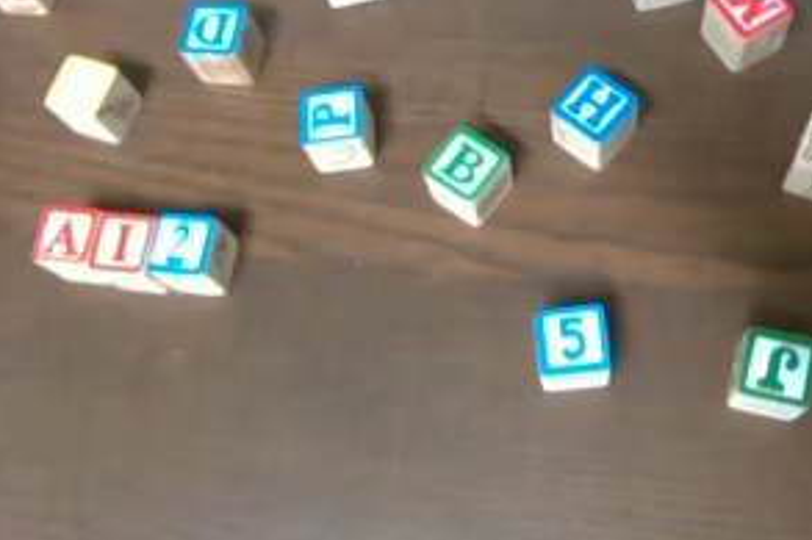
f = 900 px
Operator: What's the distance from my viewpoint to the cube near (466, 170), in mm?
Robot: 414 millimetres.
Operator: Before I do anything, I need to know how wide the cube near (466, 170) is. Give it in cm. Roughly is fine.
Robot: 4 centimetres.
